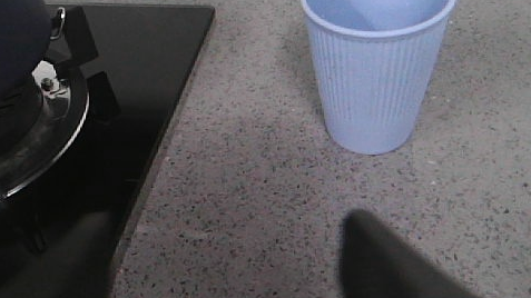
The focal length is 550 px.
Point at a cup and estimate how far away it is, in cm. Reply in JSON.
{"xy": [377, 8], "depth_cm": 34.2}
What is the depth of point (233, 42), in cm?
46.5
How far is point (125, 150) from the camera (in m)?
0.379
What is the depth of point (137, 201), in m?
0.353
